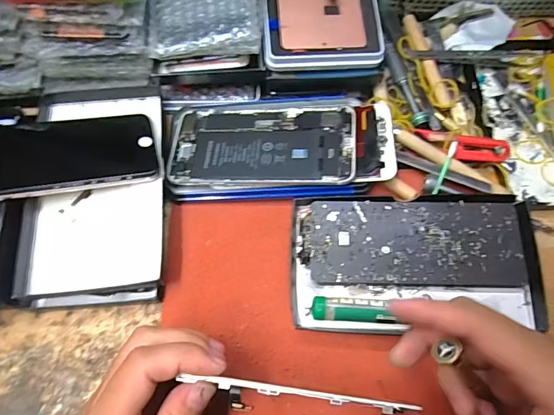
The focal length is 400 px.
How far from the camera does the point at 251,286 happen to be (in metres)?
0.311

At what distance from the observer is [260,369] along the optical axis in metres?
0.285

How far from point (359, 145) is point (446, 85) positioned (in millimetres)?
117

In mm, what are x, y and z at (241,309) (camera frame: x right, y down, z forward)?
(-27, 78, 305)

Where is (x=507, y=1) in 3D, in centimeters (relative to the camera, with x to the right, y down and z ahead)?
(22.7, -20.3, 39.3)

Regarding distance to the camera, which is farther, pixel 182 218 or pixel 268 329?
pixel 182 218

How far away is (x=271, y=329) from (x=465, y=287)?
0.497 ft

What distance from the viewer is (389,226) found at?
0.313m

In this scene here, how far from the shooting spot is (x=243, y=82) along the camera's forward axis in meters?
0.366

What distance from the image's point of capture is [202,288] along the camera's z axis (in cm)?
31.0

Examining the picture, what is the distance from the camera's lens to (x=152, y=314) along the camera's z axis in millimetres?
306

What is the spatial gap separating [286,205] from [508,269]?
0.175 meters

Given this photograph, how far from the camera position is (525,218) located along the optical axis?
12.09 inches

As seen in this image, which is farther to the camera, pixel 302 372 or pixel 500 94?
pixel 500 94

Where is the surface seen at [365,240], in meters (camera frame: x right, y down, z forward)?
(0.069, 0.026, 0.310)

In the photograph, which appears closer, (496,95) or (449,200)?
(449,200)

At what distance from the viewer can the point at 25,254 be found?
11.48 inches

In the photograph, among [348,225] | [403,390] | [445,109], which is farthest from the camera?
[445,109]

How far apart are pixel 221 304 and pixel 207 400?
9.4cm

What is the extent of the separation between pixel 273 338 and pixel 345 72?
0.231 meters

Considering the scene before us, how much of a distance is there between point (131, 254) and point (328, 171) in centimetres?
17.5

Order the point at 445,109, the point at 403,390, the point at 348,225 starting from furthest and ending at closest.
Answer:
1. the point at 445,109
2. the point at 348,225
3. the point at 403,390

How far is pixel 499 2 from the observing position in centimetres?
39.4
